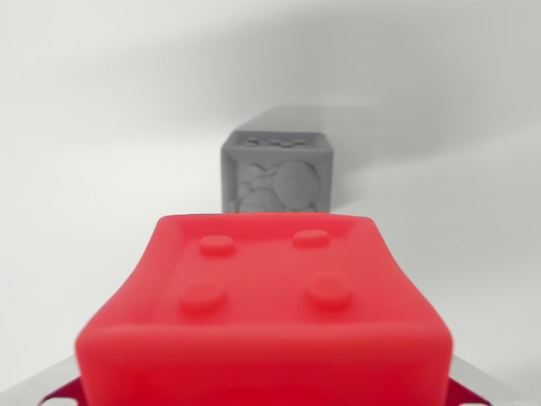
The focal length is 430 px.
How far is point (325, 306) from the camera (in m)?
0.070
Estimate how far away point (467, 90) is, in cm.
24.1
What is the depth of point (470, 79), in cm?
24.0
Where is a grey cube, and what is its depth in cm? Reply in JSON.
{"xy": [275, 171], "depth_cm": 20.6}
